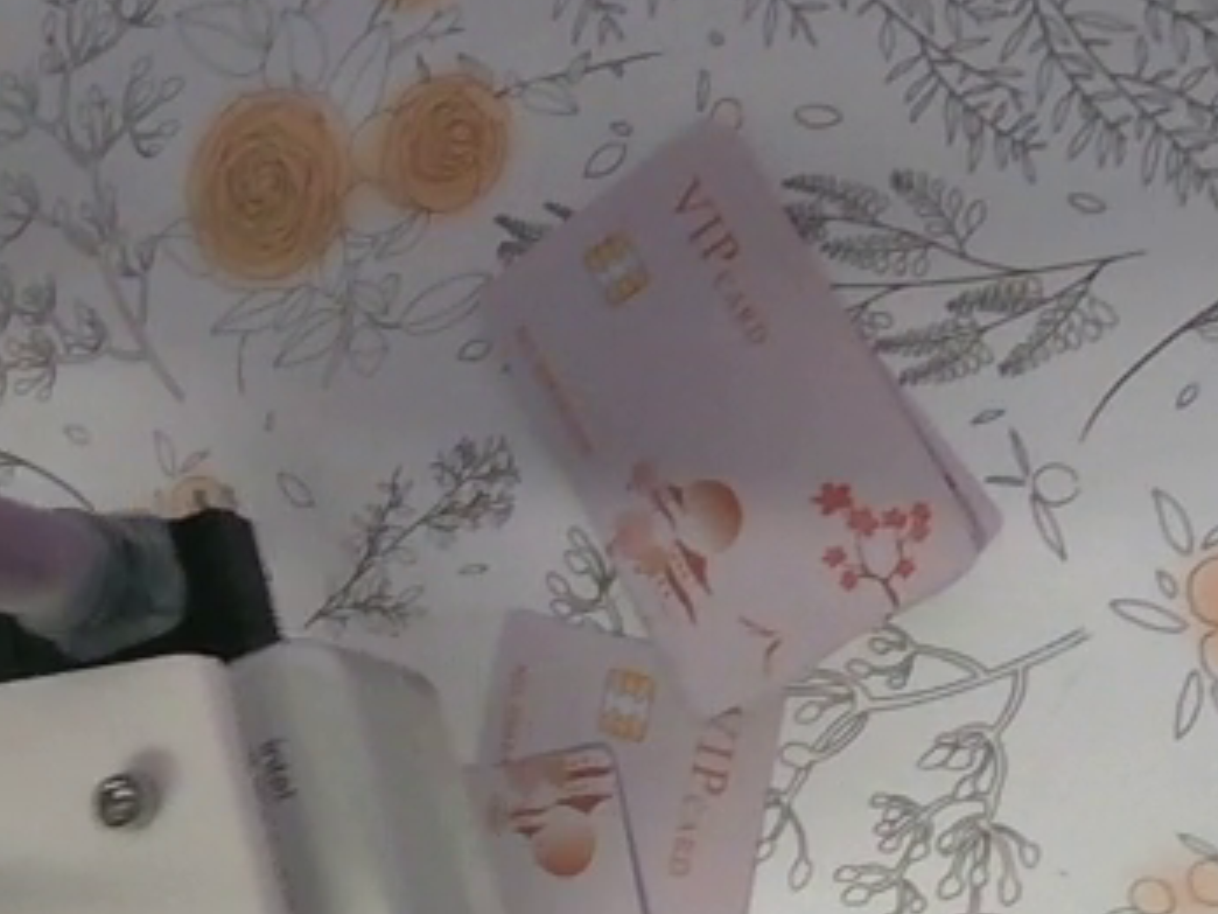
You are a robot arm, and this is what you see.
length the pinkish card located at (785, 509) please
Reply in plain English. At its longest, the pinkish card located at (785, 509) measures roughly 8.9 cm.
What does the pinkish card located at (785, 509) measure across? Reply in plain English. The pinkish card located at (785, 509) is roughly 5.5 cm across.
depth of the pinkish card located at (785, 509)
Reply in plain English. Seen from the camera, the pinkish card located at (785, 509) lies at a depth of 25.0 cm.
